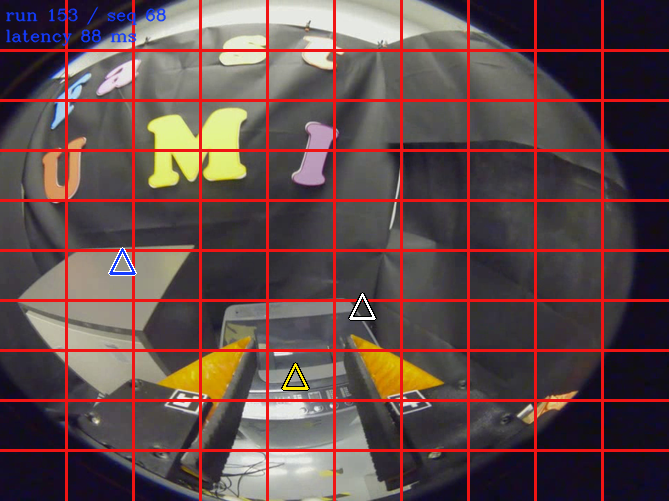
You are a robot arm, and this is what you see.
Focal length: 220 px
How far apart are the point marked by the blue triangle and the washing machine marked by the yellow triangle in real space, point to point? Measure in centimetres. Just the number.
46
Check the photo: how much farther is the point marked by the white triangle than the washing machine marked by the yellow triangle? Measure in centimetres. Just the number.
65
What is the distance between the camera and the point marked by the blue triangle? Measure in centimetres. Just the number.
31
